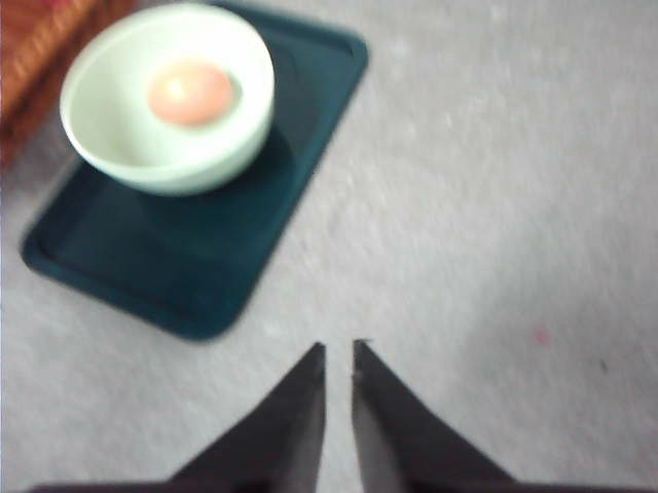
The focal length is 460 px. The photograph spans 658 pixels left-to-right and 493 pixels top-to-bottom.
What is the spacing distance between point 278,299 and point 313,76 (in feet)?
0.601

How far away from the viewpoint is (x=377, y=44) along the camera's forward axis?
382 mm

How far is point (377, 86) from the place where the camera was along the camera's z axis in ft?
1.197

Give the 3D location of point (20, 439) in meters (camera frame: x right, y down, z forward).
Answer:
(-0.188, 0.115, 0.274)

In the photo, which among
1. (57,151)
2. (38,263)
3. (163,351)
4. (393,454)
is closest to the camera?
(393,454)

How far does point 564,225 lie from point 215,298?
0.234 meters

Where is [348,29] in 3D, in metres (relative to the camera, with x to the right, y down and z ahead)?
(0.008, -0.181, 0.391)

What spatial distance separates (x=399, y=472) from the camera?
0.226 ft

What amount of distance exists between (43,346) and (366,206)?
0.746 ft

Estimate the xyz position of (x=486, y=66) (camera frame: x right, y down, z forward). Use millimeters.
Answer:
(117, -141, 367)

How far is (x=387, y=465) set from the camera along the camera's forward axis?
0.076 metres

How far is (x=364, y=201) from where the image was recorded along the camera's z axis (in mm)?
325

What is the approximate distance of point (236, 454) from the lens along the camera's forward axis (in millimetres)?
73

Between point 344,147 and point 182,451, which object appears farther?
point 344,147

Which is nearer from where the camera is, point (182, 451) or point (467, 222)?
point (182, 451)

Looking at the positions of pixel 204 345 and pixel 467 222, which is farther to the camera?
pixel 467 222

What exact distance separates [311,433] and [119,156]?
274 mm

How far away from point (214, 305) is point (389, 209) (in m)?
0.133

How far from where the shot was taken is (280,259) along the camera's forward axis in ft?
1.023

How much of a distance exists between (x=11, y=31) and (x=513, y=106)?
16.81 inches

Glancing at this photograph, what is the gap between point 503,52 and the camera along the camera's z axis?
1.220 feet

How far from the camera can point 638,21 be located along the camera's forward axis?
378 mm

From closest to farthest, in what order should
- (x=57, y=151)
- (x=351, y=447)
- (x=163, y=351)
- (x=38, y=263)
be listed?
(x=351, y=447)
(x=163, y=351)
(x=38, y=263)
(x=57, y=151)
